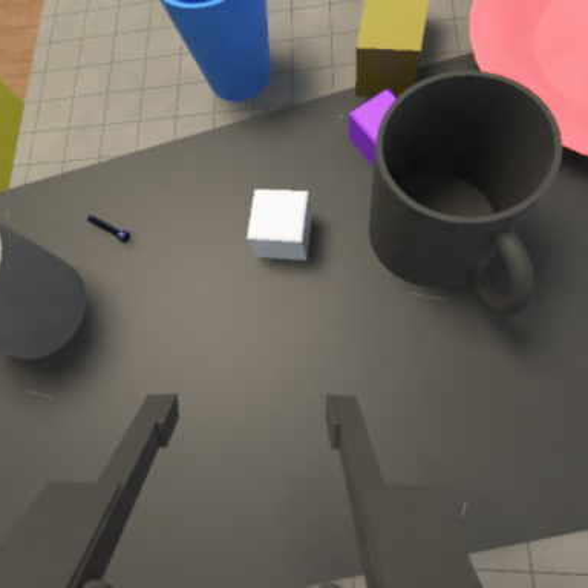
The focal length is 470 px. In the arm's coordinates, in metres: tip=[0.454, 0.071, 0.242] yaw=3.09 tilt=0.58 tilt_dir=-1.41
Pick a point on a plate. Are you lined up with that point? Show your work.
Plate: pixel (582, 68)
Going straight down, the gripper lands at: (298, 420)
Error right in the image ~ 0.203 m
Error up in the image ~ 0.238 m
Image right, in the arm's axes = (cos(yaw), sin(yaw)) = (cos(3.09), sin(3.09)) = (-0.999, 0.052)
Image up, in the arm's axes = (-sin(yaw), cos(yaw)) = (-0.052, -0.999)
Move = error right * image right + error up * image up = 0.203 * (-0.999, 0.052) + 0.238 * (-0.052, -0.999) = (-0.215, -0.227) m
Target = tip + move = (0.454, 0.071) + (-0.215, -0.227) = (0.239, -0.156) m
Distance to move = sqrt((-0.215)**2 + (-0.227)**2) = 0.313 m
Lined up (within 0.02 m)? 0.313 >= 0.02, so no
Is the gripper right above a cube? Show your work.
Cube: pixel (280, 224)
Going straight down, the gripper lands at: (298, 420)
Error right in the image ~ -0.006 m
Error up in the image ~ 0.119 m
Image right, in the arm's axes = (cos(yaw), sin(yaw)) = (cos(3.09), sin(3.09)) = (-0.999, 0.052)
Image up, in the arm's axes = (-sin(yaw), cos(yaw)) = (-0.052, -0.999)
Move = error right * image right + error up * image up = -0.006 * (-0.999, 0.052) + 0.119 * (-0.052, -0.999) = (0.000, -0.119) m
Target = tip + move = (0.454, 0.071) + (0.000, -0.119) = (0.454, -0.048) m
Distance to move = sqrt(0.000**2 + (-0.119)**2) = 0.119 m
Lined up (within 0.02 m)? 0.119 >= 0.02, so no
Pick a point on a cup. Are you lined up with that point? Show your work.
Cup: pixel (225, 43)
Going straight down, the gripper lands at: (298, 420)
Error right in the image ~ -0.038 m
Error up in the image ~ 0.240 m
Image right, in the arm's axes = (cos(yaw), sin(yaw)) = (cos(3.09), sin(3.09)) = (-0.999, 0.052)
Image up, in the arm's axes = (-sin(yaw), cos(yaw)) = (-0.052, -0.999)
Move = error right * image right + error up * image up = -0.038 * (-0.999, 0.052) + 0.240 * (-0.052, -0.999) = (0.025, -0.242) m
Target = tip + move = (0.454, 0.071) + (0.025, -0.242) = (0.479, -0.171) m
Distance to move = sqrt(0.025**2 + (-0.242)**2) = 0.243 m
Lined up (within 0.02 m)? 0.243 >= 0.02, so no
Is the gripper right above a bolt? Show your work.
Bolt: pixel (109, 228)
Going straight down, the gripper lands at: (298, 420)
Error right in the image ~ -0.138 m
Error up in the image ~ 0.138 m
Image right, in the arm's axes = (cos(yaw), sin(yaw)) = (cos(3.09), sin(3.09)) = (-0.999, 0.052)
Image up, in the arm's axes = (-sin(yaw), cos(yaw)) = (-0.052, -0.999)
Move = error right * image right + error up * image up = -0.138 * (-0.999, 0.052) + 0.138 * (-0.052, -0.999) = (0.131, -0.145) m
Target = tip + move = (0.454, 0.071) + (0.131, -0.145) = (0.585, -0.074) m
Distance to move = sqrt(0.131**2 + (-0.145)**2) = 0.195 m
Lined up (within 0.02 m)? 0.195 >= 0.02, so no
